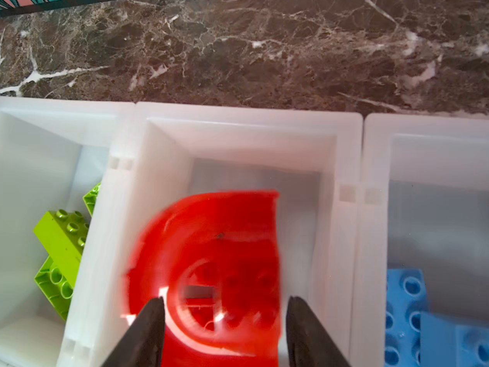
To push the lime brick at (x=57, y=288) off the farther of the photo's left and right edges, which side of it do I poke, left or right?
left
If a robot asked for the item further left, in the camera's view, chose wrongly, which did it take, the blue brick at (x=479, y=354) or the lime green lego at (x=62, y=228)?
the blue brick
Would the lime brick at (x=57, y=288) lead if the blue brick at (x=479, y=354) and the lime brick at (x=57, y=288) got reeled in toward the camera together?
no
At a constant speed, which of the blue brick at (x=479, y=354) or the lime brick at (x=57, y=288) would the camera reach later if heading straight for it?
the lime brick
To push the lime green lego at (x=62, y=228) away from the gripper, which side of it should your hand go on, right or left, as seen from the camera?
right
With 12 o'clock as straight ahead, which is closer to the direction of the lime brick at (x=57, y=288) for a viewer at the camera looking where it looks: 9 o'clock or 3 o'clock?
9 o'clock
